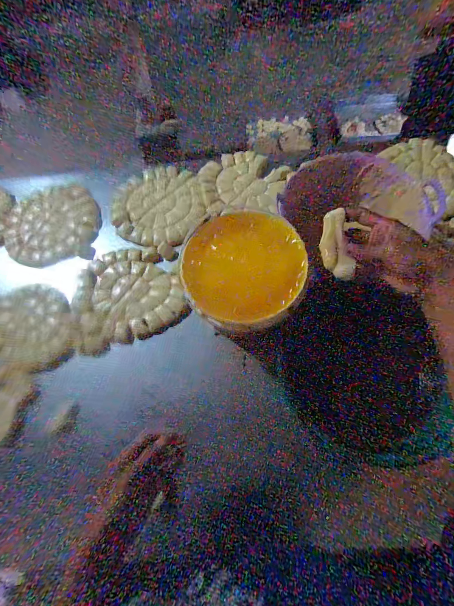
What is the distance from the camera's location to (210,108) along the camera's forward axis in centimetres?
70.6

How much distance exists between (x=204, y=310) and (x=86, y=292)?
0.274 metres

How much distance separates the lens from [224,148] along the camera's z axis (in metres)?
0.748

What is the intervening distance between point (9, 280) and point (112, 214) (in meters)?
0.291

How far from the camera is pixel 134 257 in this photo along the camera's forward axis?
0.667 metres

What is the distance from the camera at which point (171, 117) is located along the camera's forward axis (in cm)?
71.4

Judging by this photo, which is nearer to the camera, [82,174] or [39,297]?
[39,297]

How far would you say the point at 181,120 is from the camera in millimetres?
717

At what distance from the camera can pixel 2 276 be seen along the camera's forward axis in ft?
2.185

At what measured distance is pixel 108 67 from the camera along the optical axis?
64.2 cm

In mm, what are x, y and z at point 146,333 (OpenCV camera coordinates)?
(-175, 67, 616)

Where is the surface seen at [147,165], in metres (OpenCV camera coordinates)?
(-0.207, -0.357, 0.734)

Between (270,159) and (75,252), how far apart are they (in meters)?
0.545

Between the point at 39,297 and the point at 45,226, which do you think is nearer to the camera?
the point at 39,297

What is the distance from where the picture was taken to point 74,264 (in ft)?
2.537

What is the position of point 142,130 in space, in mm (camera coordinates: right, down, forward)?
(-215, -438, 718)

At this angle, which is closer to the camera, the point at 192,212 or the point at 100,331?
the point at 100,331

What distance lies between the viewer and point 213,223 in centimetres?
67.4

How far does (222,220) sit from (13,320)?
0.524m

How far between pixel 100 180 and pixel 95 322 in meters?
0.388

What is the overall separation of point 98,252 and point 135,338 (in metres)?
0.236
